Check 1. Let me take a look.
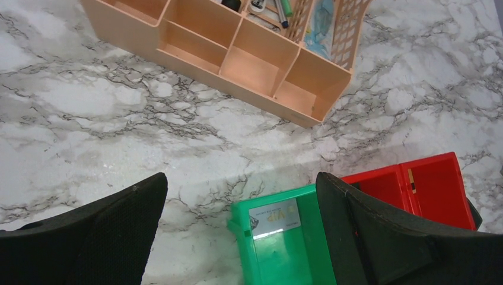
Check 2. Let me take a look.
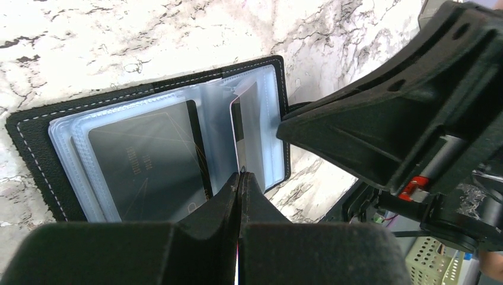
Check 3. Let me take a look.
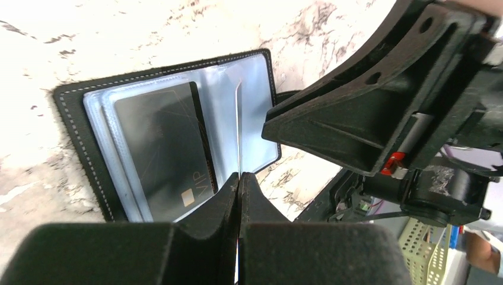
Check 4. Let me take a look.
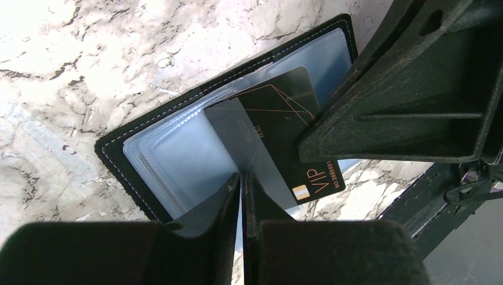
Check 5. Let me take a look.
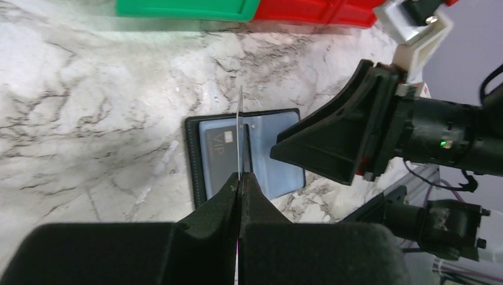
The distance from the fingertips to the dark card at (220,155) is 10.5 cm.
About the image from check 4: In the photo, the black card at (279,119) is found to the right of the gripper.
